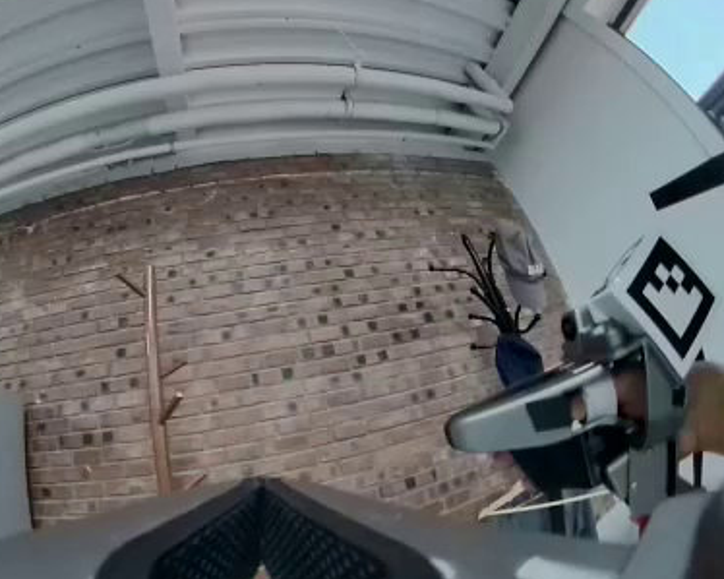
Query: what depth is point column 351, row 345 at
[meters] Tell me briefly.
Result: Estimated at 1.07 m.
Query: farther from camera: point column 361, row 262 than point column 386, row 213? Reply YES or NO.
Result: NO
Query: Which is more close to camera, point column 477, row 192 or point column 62, row 152? Tell me briefly.
Result: point column 62, row 152
Query: Point column 233, row 221 vs point column 324, row 124: is the first one farther from the camera? Reply YES or NO.
Result: NO
Query: Please compute the straight-line distance between point column 351, row 345 and point column 386, row 213. [meters] Tell me briefly.
Result: Straight line: 0.70 m.
